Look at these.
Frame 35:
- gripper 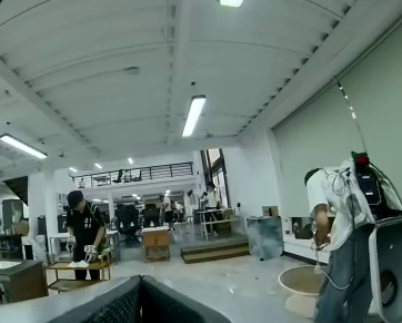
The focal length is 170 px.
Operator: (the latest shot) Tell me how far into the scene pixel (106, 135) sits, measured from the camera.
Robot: 3.14 meters
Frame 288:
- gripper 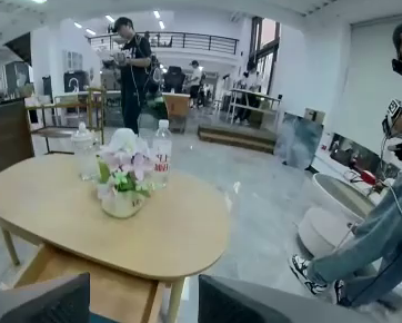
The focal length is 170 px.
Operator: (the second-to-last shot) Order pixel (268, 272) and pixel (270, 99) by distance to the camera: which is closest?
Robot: Pixel (268, 272)
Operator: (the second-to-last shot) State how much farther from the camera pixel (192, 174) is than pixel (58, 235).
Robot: 3.09 meters
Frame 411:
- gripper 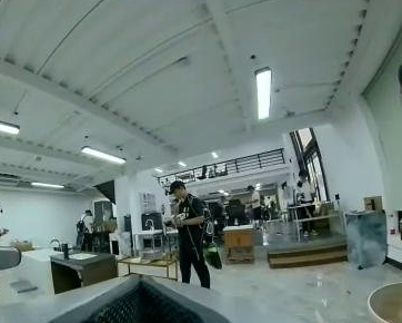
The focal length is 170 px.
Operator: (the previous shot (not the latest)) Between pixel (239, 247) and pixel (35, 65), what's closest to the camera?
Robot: Pixel (239, 247)
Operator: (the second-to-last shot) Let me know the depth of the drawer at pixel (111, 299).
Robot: 0.26 meters
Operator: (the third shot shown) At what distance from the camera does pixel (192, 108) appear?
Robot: 2.93 meters
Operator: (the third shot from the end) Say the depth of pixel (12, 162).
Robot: 2.35 meters
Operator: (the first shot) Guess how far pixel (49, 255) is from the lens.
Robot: 2.54 meters
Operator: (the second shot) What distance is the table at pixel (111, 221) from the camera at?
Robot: 0.36 meters
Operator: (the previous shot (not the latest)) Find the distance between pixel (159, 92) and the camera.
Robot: 1.76 meters
